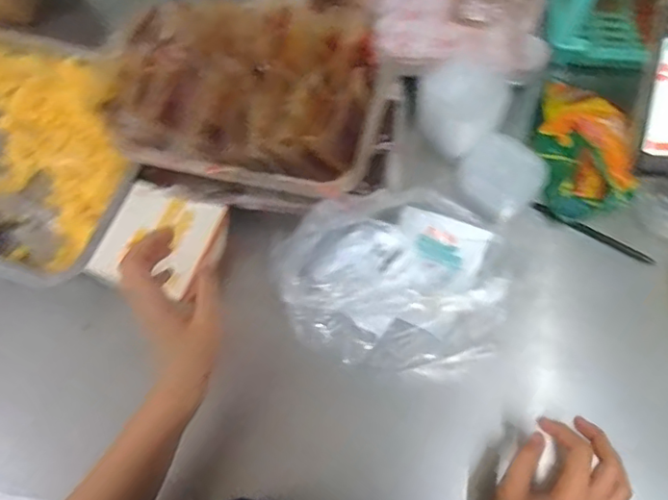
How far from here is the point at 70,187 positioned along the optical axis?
0.675m

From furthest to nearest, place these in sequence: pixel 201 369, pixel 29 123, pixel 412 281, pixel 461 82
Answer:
1. pixel 29 123
2. pixel 461 82
3. pixel 412 281
4. pixel 201 369

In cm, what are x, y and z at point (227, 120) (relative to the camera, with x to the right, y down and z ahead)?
(-9.8, -12.0, 52.9)

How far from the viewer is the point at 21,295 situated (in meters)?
0.612

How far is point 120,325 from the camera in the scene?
624mm

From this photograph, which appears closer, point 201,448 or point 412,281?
point 412,281

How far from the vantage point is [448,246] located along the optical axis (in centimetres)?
56.9

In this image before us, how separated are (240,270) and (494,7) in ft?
1.552

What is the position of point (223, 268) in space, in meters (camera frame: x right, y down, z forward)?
(-0.125, 0.021, 0.656)

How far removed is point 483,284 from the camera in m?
0.535

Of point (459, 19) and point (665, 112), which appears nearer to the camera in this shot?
point (665, 112)

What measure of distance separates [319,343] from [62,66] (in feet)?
1.540

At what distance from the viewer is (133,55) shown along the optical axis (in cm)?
57.0

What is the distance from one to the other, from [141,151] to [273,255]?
16.9 centimetres

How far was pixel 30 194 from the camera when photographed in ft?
2.271

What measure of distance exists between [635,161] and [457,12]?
1.044ft

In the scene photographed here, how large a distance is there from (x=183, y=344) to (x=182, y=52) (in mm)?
297

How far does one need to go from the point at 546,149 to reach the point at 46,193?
0.578 meters

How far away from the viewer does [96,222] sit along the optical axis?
625 mm

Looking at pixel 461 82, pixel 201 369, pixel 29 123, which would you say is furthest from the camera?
pixel 29 123

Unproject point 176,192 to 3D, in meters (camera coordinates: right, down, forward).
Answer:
(-0.167, -0.061, 0.611)

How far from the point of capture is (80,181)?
2.204 ft

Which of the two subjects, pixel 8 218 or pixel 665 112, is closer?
pixel 665 112
